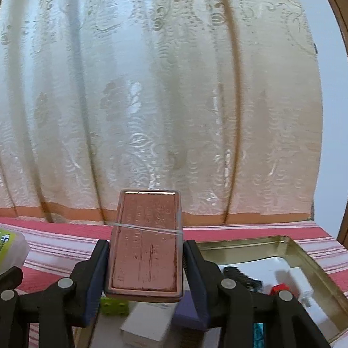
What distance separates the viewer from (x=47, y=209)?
41.9 centimetres

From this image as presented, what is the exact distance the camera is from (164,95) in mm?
361

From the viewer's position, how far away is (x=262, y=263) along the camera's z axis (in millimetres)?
282

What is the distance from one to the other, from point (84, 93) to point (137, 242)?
35.9cm

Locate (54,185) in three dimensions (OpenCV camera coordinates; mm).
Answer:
(-270, 22, 397)

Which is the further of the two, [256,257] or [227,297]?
[256,257]

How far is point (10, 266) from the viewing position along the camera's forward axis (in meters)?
0.12

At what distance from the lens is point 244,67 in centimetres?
31.7

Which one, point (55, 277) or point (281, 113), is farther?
point (281, 113)

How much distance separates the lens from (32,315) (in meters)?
0.05

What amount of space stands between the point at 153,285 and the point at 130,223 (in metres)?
0.04

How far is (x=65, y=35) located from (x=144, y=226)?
1.350 ft

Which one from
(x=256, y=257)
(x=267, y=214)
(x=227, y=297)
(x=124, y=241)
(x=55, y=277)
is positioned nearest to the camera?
(x=227, y=297)

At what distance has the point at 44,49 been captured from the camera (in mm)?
298

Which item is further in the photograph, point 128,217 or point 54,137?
point 54,137

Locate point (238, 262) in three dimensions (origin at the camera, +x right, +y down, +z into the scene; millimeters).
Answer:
(106, 137, 287)

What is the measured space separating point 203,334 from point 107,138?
358 millimetres

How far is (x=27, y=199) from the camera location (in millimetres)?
379

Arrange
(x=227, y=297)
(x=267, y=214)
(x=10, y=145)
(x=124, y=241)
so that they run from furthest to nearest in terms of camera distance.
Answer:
(x=267, y=214) > (x=10, y=145) > (x=124, y=241) > (x=227, y=297)

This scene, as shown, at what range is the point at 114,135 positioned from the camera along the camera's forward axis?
0.37 meters

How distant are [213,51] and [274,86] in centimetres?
13.6

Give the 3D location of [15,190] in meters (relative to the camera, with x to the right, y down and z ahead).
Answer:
(-0.374, 0.031, 0.368)
